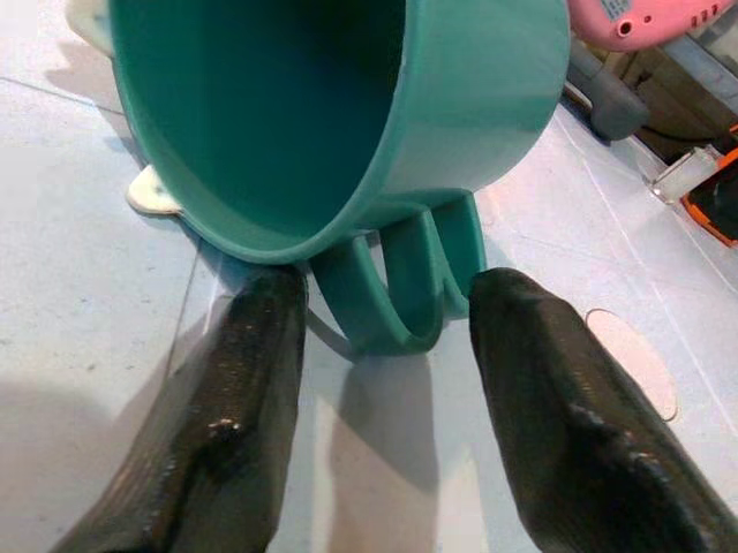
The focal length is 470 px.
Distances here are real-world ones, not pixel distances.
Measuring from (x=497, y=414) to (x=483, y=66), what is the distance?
0.215 feet

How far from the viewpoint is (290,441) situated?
0.087m

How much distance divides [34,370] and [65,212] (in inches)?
1.44

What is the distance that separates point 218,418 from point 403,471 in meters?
0.060

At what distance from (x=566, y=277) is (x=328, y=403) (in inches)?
5.42

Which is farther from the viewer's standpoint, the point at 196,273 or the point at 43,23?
the point at 43,23

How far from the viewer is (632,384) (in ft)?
0.205

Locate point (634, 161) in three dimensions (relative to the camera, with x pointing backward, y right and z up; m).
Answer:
(-0.383, 0.223, 0.090)

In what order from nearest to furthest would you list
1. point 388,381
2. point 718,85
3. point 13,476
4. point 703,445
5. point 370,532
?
point 13,476 → point 370,532 → point 388,381 → point 703,445 → point 718,85

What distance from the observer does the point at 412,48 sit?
0.064 metres

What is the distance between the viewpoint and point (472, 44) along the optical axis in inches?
2.97

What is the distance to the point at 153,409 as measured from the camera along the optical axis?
0.277ft

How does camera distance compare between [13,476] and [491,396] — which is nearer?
[13,476]

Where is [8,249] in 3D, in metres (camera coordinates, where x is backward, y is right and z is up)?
(-0.089, -0.070, 0.004)

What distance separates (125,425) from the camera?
81mm

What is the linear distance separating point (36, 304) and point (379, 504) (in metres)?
0.078

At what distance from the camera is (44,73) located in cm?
11.8

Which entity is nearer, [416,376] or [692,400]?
[416,376]

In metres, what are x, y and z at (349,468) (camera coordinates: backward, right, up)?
(-0.098, -0.004, -0.042)

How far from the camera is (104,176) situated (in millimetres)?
109

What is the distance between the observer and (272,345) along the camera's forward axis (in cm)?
7.5

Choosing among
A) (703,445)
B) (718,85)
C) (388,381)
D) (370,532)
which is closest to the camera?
(370,532)

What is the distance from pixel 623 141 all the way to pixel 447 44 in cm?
40.5
